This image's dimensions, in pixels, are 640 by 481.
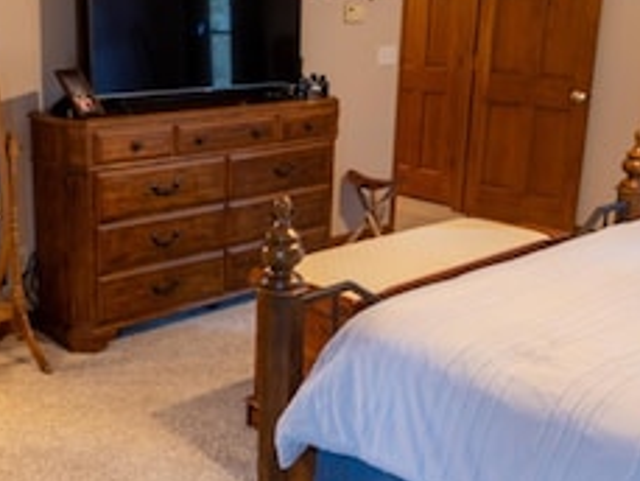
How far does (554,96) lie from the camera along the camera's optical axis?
545cm

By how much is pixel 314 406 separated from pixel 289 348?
0.65 ft

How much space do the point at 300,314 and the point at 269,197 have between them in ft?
6.15

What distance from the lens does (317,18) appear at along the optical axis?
4526 millimetres

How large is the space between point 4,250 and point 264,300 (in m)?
1.63

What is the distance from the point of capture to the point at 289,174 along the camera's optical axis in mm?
4047

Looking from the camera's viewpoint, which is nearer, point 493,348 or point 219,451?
point 493,348

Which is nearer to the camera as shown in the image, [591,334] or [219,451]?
[591,334]

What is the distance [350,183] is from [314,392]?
2644 millimetres

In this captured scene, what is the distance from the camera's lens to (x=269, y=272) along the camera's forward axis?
2.11m

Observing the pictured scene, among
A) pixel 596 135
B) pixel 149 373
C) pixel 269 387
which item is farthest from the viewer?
pixel 596 135

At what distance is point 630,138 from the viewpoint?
5.33 metres

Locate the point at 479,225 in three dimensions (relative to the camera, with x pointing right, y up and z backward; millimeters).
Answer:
(618, 70, -3395)

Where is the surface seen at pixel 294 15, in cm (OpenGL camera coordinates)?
(-15, 115, -408)

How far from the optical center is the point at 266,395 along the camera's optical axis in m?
2.23

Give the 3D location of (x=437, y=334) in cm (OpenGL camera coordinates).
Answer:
(25, -21, -191)

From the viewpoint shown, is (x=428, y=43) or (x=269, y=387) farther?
(x=428, y=43)

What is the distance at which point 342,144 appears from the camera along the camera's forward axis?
193 inches

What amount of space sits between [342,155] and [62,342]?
7.00 feet

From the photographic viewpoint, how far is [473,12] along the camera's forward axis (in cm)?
562

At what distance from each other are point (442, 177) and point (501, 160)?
46 centimetres

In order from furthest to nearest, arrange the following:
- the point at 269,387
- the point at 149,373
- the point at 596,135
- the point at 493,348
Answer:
the point at 596,135, the point at 149,373, the point at 269,387, the point at 493,348

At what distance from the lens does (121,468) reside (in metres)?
2.65
